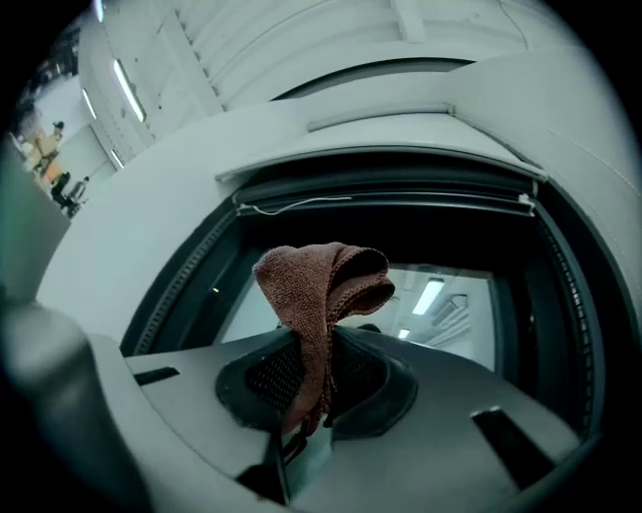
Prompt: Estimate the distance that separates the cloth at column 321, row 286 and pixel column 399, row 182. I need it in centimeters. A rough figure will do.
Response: 22

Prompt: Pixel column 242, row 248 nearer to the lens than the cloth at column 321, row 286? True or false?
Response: false

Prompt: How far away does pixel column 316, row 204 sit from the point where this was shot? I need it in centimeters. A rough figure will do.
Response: 27

